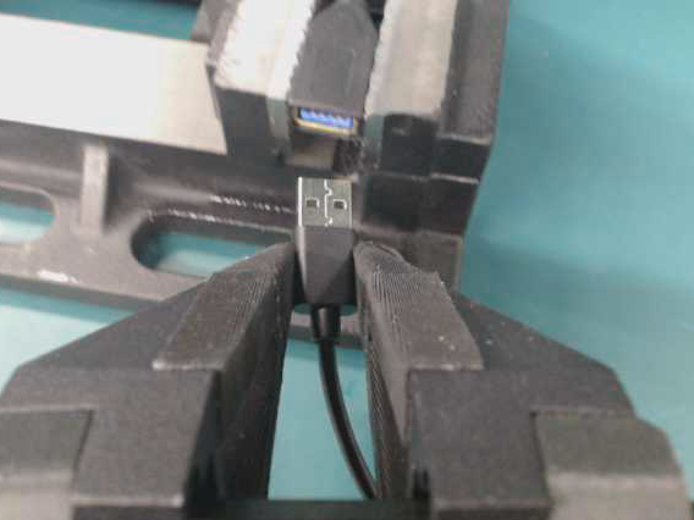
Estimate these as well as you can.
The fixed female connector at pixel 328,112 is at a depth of 180 millimetres.
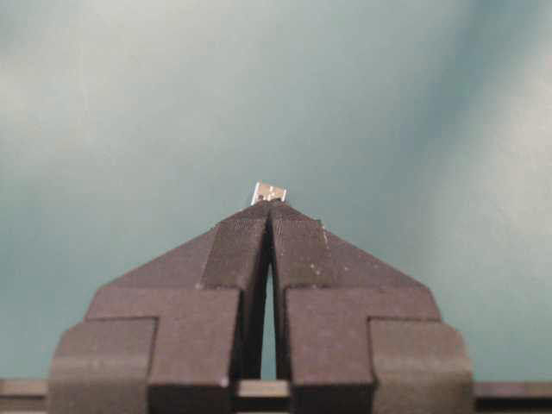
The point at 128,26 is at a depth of 200 millimetres.
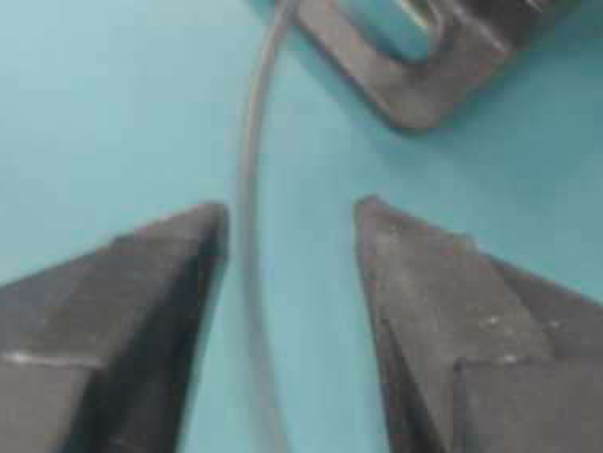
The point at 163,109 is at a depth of 256 millimetres.
